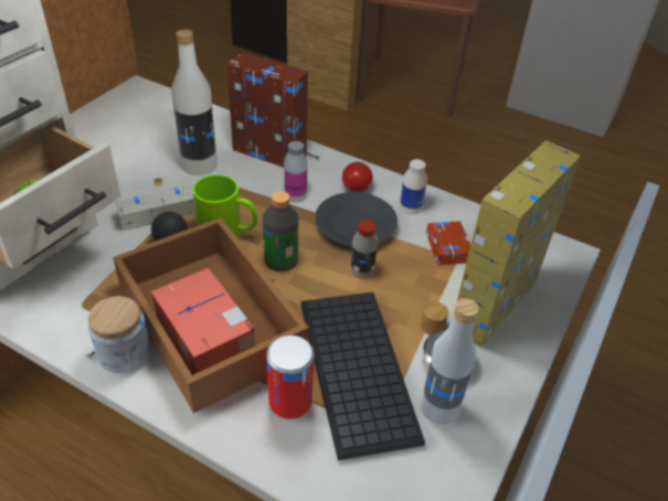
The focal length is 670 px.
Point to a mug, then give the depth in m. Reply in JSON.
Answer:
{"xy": [224, 208], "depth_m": 1.207}

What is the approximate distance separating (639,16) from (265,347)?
2071 mm

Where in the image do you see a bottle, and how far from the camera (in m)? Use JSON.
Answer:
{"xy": [364, 251], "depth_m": 1.178}

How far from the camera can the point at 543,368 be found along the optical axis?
109.8cm

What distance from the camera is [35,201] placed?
0.995m

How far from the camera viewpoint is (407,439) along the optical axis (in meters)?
0.975

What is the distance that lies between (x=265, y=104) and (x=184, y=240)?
14.02 inches

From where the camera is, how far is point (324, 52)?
2672 mm

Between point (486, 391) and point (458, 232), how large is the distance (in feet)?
1.126

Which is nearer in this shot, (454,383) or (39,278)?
(454,383)

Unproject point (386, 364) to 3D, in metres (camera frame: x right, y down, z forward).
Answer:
(0.084, 0.181, 1.071)

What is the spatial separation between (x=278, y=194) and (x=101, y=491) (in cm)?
88.6

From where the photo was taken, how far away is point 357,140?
2.638m

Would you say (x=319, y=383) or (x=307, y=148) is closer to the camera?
(x=319, y=383)

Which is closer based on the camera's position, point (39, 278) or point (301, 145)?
point (39, 278)

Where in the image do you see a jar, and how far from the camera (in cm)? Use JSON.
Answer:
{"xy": [118, 334], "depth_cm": 99.2}

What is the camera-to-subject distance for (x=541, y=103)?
109.35 inches

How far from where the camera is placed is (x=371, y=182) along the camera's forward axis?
138.6 centimetres

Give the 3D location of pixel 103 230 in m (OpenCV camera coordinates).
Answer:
(-0.441, -0.039, 1.290)

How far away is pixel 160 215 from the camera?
123.0 centimetres
